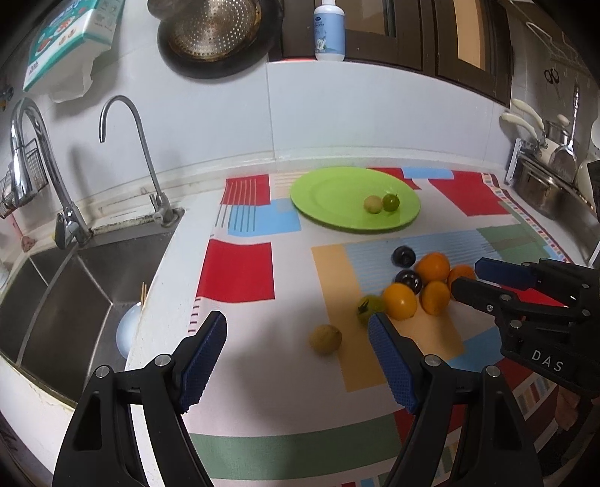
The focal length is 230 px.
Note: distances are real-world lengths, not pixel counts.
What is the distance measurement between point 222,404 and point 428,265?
0.23 meters

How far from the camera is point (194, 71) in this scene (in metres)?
0.28

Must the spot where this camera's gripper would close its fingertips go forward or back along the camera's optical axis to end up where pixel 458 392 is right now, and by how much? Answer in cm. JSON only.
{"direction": "back", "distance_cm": 7.7}

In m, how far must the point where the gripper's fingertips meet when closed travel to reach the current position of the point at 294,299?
0.10

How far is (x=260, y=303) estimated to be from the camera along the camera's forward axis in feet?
0.75

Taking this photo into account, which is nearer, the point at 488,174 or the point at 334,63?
the point at 334,63

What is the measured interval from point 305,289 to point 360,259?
0.08m

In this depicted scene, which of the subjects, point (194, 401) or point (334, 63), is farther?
point (334, 63)

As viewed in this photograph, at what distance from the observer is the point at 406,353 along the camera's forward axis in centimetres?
7.5

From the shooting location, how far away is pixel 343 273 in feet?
0.83

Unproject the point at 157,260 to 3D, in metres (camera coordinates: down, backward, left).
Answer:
(0.013, -0.405, 0.282)

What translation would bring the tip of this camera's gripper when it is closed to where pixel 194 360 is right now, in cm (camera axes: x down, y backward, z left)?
(0.4, 5.8, 3.8)

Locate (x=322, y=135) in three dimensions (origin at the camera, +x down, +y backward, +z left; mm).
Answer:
(-237, -413, -50)

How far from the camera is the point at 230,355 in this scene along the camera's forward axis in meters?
0.18

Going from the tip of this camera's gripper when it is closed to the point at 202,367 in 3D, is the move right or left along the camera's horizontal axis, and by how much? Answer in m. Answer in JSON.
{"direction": "left", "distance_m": 0.037}

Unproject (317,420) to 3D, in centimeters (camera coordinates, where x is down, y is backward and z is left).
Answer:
(12.5, -14.0, -1.5)

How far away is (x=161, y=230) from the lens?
37.4 cm

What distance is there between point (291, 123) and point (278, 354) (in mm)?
396

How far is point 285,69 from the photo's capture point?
31.7 cm

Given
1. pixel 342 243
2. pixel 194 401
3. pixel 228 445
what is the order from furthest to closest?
1. pixel 342 243
2. pixel 228 445
3. pixel 194 401

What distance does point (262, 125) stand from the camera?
388 millimetres

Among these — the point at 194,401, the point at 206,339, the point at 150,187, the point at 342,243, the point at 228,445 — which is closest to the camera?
the point at 194,401

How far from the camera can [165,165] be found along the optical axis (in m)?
0.41

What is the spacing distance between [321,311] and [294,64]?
0.41 metres

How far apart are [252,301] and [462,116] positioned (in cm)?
61.3

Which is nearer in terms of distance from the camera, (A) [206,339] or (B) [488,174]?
(A) [206,339]

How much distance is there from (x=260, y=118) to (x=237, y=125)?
0.05 m
